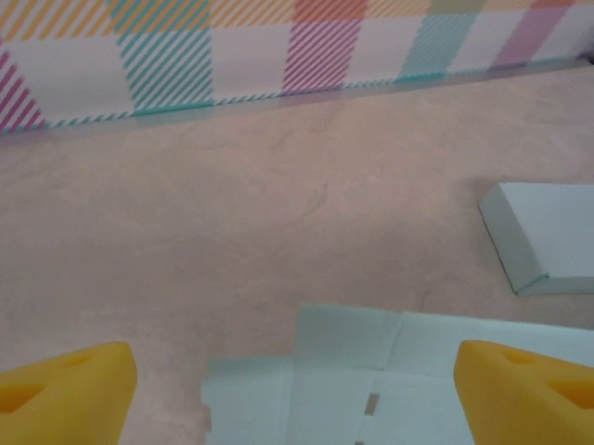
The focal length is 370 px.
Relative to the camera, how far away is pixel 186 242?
31.8 cm

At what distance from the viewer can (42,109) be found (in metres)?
0.361

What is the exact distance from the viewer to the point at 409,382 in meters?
0.174

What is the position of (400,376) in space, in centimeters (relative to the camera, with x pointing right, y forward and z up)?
(5.2, 17.2, -7.3)

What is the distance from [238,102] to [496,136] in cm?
32.7

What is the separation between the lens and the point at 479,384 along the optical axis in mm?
83

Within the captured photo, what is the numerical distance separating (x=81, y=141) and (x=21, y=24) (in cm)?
10.3

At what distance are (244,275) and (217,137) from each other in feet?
0.527

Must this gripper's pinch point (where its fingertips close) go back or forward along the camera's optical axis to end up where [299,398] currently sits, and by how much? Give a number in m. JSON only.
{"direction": "forward", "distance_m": 0.084}

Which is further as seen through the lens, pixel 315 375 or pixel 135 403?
pixel 135 403

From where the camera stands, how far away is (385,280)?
1.082 feet

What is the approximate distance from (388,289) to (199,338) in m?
0.167

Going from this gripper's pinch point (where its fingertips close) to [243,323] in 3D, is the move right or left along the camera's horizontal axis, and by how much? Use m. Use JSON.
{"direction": "left", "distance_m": 0.039}

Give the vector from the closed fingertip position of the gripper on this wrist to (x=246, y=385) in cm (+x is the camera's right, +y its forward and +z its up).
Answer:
(-2.2, 7.9, -4.1)

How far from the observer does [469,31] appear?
485 mm

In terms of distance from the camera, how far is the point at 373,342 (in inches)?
6.43

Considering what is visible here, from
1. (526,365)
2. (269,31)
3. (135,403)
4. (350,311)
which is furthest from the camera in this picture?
(269,31)

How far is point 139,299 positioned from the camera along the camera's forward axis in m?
0.286

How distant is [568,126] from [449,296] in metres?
0.354

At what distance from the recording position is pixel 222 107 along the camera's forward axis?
423 millimetres

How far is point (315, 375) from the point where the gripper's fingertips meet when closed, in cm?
8.6

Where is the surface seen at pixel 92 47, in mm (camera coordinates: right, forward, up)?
(-182, 330, 161)

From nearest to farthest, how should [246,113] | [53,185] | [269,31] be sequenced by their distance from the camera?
[53,185], [269,31], [246,113]

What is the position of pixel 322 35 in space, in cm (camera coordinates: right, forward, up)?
(3.5, 40.9, 21.2)

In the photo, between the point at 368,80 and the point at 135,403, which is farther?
the point at 368,80

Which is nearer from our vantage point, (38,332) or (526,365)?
(526,365)

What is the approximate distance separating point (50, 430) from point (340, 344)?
120 mm
